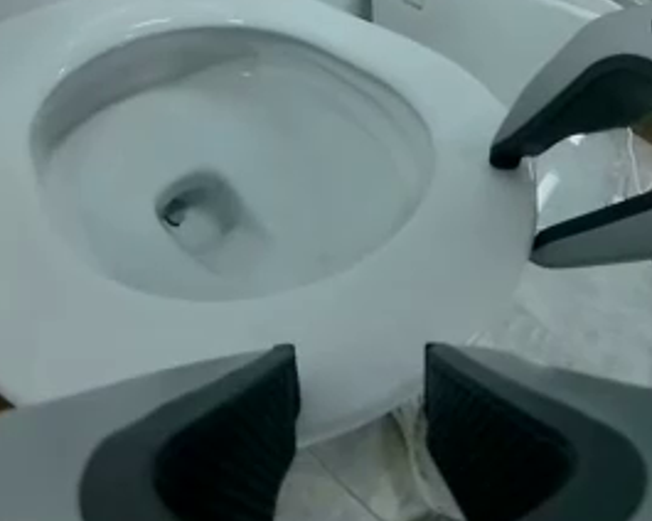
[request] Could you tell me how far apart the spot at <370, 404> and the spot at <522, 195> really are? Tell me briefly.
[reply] It's about 4.5in.
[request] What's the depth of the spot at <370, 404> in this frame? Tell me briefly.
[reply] Approximately 4.8in.
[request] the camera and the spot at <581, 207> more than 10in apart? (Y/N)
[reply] Y.
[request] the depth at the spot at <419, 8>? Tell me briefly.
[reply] The camera is 25.7in from the spot at <419, 8>.
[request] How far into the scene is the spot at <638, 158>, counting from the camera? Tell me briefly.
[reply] 35.3in.
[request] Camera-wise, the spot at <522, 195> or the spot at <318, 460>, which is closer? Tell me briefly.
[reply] That's the spot at <522, 195>.
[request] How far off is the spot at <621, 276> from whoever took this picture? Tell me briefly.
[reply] About 26.6in.
